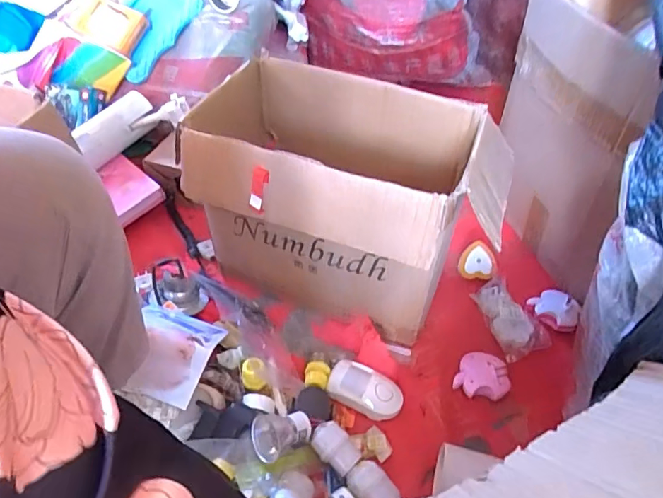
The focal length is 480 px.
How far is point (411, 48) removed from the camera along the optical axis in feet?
3.666

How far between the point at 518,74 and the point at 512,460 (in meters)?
0.617

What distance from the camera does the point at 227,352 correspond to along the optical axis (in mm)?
724

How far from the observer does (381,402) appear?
2.214 feet

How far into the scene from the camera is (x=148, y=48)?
3.354ft

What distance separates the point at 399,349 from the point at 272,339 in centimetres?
20.2

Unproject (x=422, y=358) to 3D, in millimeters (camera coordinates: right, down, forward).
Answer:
(140, 170, 742)

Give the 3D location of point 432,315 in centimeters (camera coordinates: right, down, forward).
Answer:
(16.2, 10.7, 77.2)

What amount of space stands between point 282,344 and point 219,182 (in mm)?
282

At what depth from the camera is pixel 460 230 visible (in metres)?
0.944

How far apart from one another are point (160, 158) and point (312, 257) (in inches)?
16.48

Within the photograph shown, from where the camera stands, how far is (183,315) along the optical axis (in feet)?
2.404

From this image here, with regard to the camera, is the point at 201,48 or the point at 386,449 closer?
the point at 386,449

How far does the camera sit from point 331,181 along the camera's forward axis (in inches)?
21.93

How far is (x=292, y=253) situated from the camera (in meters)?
0.700

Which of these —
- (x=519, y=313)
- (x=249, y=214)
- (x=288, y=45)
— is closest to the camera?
(x=249, y=214)

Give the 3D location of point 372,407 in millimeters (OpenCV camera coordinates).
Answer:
(57, 223, 677)

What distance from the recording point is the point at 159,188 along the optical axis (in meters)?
0.920

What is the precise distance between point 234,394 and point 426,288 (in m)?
0.313

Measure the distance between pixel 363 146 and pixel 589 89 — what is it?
0.317 meters

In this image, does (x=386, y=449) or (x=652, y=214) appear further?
(x=386, y=449)

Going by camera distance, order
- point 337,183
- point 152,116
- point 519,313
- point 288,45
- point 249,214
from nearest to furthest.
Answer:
1. point 337,183
2. point 249,214
3. point 519,313
4. point 152,116
5. point 288,45

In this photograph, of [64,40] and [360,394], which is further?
[64,40]
